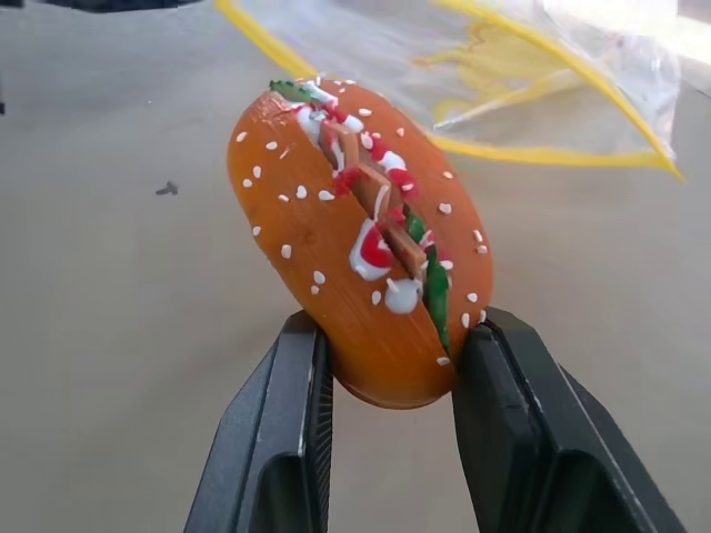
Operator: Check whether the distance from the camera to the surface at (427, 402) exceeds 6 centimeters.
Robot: yes
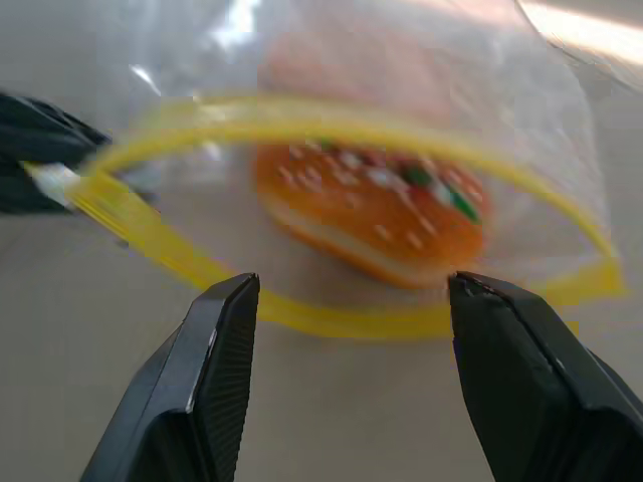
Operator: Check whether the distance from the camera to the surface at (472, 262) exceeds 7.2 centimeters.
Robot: yes
